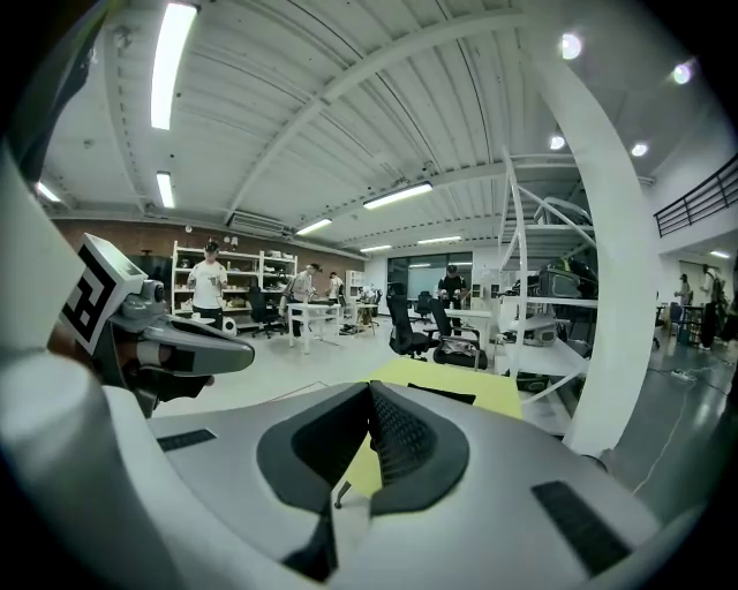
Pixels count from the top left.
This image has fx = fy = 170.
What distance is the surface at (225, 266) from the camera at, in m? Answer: 3.513
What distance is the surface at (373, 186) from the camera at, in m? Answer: 2.798
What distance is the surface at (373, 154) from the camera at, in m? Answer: 2.012
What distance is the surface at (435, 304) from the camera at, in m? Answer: 1.688
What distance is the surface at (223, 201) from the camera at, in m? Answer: 2.726
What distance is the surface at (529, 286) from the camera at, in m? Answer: 1.470
